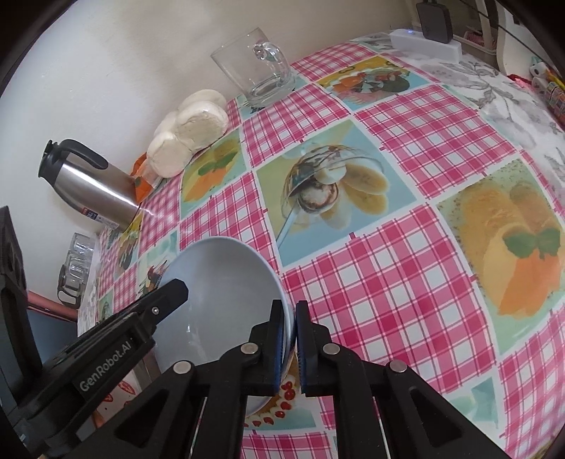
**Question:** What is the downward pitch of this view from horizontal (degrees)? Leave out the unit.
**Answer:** 52

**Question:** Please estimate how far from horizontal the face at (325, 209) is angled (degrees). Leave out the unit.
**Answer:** 0

